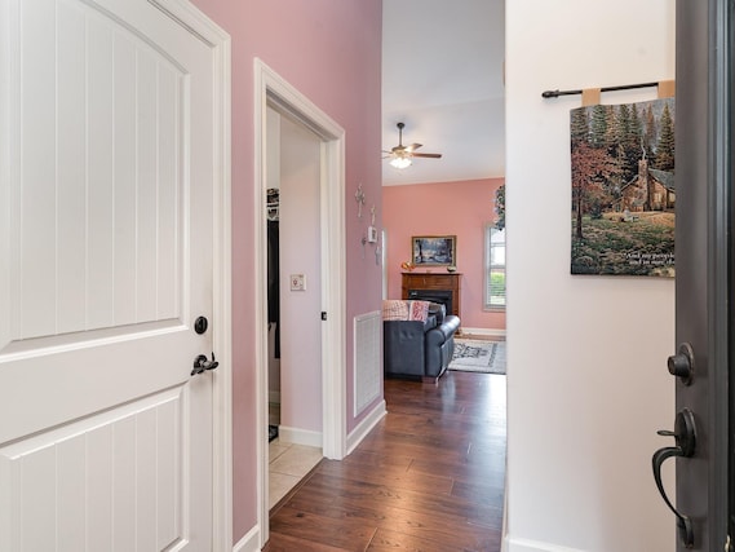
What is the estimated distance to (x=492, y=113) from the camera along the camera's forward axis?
17.0 ft

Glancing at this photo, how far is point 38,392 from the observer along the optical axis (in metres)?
0.99

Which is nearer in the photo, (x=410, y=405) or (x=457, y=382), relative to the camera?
(x=410, y=405)

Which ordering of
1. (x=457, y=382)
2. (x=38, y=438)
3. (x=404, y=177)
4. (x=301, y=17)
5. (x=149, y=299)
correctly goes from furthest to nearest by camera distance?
(x=404, y=177) > (x=457, y=382) > (x=301, y=17) > (x=149, y=299) > (x=38, y=438)

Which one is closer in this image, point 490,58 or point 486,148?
point 490,58

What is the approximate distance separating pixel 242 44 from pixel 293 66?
45cm

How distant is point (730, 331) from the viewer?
1.95ft

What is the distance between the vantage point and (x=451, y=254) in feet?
26.9

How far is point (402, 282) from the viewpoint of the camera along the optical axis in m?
8.19

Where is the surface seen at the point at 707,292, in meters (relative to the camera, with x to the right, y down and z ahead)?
(0.53, 0.03, 0.64)

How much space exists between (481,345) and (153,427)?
5.98 m

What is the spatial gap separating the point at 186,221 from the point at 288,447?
196 centimetres

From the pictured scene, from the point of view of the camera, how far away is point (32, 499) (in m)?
0.98

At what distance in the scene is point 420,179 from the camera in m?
8.16

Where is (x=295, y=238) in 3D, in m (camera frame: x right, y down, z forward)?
(-0.50, -0.26, 2.84)

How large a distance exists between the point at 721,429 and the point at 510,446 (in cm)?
116

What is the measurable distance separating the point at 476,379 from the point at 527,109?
3580 millimetres

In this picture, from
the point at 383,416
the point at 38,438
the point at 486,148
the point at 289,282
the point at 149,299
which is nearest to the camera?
the point at 38,438

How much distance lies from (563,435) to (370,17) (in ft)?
10.2

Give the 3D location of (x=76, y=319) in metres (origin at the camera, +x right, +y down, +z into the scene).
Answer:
(-0.77, 0.12, 1.08)

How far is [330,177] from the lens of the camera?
8.63 feet

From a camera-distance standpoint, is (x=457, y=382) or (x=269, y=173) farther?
(x=457, y=382)

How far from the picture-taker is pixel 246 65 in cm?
176
